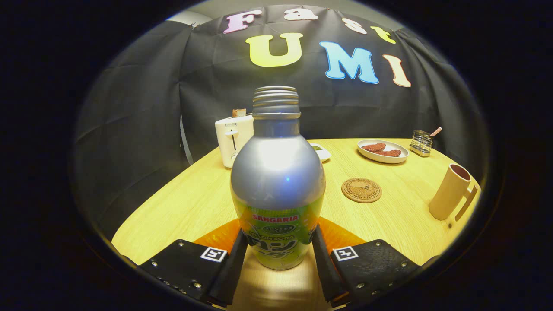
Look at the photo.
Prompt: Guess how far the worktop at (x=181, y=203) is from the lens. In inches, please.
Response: approx. 9.1 inches

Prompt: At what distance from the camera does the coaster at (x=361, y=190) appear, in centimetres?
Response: approx. 23.7 centimetres

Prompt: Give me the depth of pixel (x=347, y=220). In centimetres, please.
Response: approx. 17.7 centimetres

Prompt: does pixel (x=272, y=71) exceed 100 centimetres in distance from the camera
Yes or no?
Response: no

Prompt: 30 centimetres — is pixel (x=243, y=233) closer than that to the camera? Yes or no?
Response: yes

